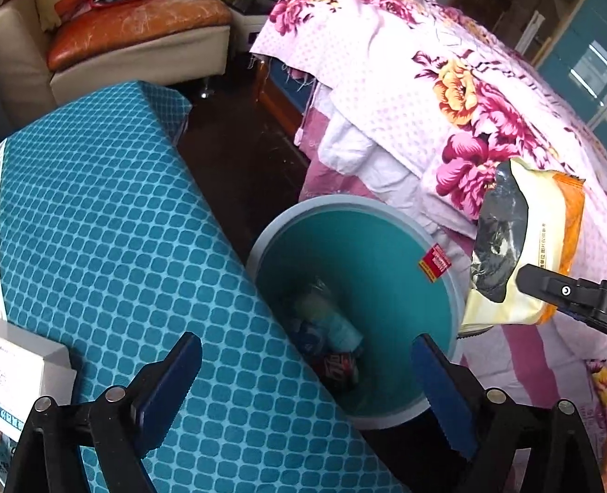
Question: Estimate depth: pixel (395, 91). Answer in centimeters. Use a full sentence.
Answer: Along the camera's viewing axis, pixel (395, 91) is 35 cm out.

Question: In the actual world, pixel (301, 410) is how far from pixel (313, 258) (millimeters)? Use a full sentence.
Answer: The segment joining pixel (301, 410) and pixel (313, 258) has a length of 240 mm.

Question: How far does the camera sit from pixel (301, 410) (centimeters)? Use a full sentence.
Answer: Pixel (301, 410) appears at a camera distance of 15 cm.

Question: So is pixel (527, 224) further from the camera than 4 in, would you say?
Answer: Yep

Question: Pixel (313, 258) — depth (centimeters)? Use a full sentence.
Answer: Pixel (313, 258) appears at a camera distance of 37 cm.

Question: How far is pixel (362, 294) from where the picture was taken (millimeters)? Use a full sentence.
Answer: Pixel (362, 294) sits 427 mm from the camera.

